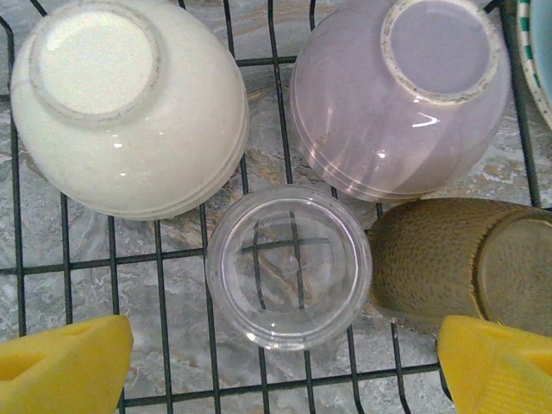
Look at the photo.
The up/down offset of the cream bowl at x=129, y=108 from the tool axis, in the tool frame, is 50 millimeters up.
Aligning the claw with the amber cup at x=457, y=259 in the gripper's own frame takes 62 millimeters right and 3 millimeters up.
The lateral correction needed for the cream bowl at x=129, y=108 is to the left.
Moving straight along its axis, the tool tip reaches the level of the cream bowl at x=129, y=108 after 64 millimeters.
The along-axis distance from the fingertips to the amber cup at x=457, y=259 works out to 33 millimeters.
